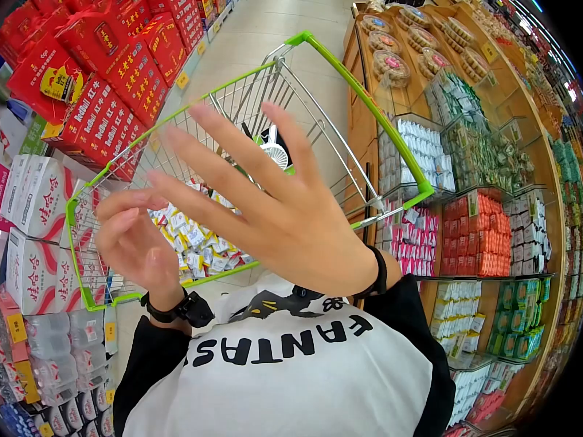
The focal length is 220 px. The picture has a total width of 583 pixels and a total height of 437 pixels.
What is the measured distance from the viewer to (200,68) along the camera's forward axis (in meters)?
1.723

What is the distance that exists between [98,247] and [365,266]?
0.634ft

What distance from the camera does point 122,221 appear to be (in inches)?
4.25

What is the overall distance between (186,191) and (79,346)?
1547mm

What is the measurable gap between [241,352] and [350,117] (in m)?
1.547

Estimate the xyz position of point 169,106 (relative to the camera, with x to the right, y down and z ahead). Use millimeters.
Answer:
(-891, -839, 1330)

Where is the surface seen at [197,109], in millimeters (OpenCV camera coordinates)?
(-256, -306, 535)

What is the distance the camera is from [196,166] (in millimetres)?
111

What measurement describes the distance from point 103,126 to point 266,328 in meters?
1.243

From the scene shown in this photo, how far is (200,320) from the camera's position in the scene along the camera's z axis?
9.60 inches

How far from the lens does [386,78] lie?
81.8 cm

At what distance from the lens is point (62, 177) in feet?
1.976

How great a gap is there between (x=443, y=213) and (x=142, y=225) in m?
0.914

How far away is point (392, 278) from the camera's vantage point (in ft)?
0.925

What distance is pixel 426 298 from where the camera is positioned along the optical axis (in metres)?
0.698

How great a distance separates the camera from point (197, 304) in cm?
25.1

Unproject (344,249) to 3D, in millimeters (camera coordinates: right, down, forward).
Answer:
(36, 21, 148)
